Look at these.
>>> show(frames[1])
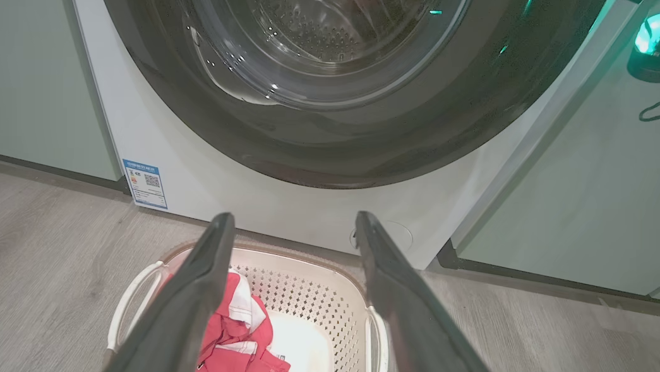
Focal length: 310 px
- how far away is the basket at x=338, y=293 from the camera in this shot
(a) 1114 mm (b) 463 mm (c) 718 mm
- (b)
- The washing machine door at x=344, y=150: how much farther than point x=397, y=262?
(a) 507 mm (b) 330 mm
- (b)
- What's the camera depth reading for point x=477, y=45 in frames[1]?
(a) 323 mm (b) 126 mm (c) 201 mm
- (a)
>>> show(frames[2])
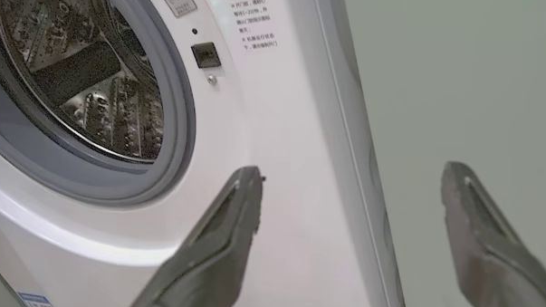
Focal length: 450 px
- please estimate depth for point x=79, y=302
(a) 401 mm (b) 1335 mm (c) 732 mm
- (c)
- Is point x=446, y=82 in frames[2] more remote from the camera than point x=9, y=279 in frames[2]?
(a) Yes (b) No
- (b)
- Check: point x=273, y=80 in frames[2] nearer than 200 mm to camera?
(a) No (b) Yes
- (a)
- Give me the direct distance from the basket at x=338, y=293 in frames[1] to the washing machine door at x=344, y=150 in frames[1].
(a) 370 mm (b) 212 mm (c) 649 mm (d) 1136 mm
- (b)
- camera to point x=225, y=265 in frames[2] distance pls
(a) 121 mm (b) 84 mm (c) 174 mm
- (b)
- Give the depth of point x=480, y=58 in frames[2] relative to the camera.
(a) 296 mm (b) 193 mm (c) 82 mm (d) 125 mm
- (a)
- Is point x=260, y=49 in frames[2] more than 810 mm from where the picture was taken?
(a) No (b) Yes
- (a)
